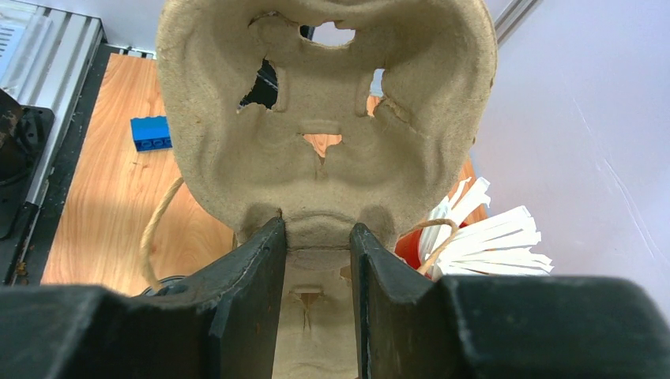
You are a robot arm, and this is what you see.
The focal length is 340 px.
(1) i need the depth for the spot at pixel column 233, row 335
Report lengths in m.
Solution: 0.08 m
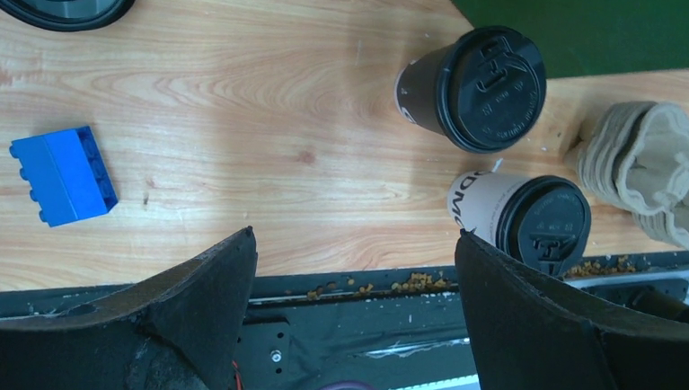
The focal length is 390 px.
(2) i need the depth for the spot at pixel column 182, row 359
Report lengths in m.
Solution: 0.09 m
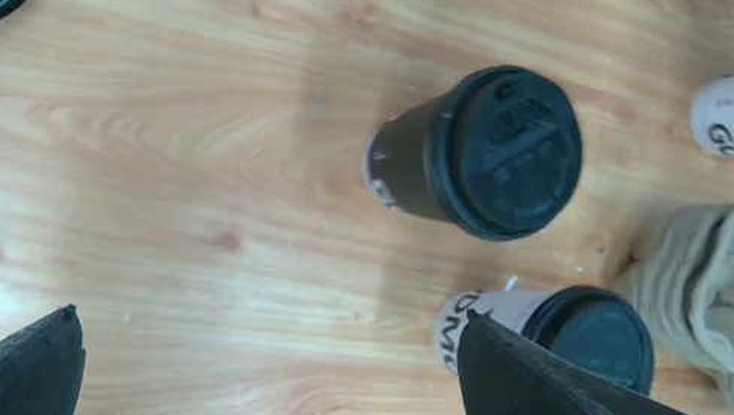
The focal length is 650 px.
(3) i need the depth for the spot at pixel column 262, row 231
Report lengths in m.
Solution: 0.40 m
